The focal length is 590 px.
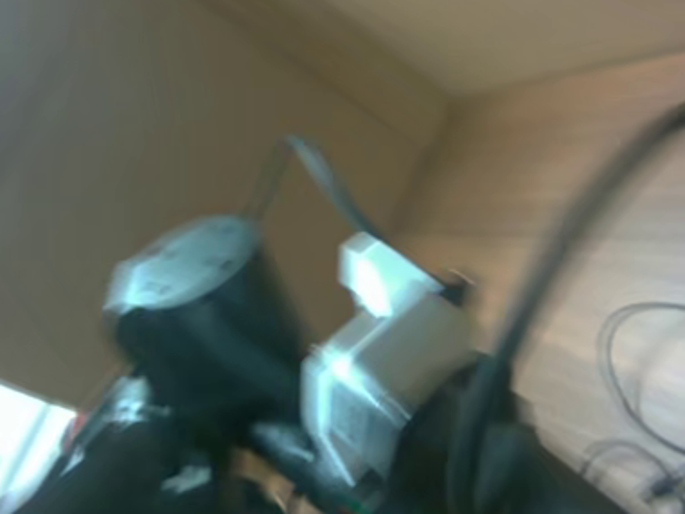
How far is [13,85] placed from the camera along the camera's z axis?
0.83 meters

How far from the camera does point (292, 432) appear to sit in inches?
9.61

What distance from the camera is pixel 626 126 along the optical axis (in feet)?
2.33

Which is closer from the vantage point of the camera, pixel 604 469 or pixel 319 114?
pixel 604 469

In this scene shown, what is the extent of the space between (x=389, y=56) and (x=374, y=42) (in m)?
0.04

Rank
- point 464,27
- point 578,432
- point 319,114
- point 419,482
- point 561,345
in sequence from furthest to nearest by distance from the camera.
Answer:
point 319,114 > point 464,27 > point 561,345 > point 578,432 > point 419,482

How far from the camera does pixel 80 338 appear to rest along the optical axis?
3.018 ft

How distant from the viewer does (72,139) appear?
87.0cm

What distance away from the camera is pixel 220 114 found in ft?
3.09

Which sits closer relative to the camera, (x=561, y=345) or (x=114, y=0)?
(x=561, y=345)

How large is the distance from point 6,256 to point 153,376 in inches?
30.03

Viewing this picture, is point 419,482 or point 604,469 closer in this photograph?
point 419,482

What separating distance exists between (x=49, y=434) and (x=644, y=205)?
231.8 cm

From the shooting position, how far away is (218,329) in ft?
0.73

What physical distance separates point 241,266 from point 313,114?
0.82 metres

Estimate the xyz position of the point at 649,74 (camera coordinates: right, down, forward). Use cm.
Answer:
(37.7, -22.4, 71.3)

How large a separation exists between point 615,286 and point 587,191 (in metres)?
0.15

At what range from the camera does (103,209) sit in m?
0.90

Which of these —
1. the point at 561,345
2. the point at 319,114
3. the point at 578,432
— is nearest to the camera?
the point at 578,432

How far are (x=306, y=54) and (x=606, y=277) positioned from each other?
0.61 meters

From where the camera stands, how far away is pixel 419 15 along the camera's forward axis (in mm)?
867

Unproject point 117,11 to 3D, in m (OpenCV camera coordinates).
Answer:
(-0.344, -0.375, 0.865)

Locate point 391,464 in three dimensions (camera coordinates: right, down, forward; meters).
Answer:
(0.016, 0.070, 0.199)
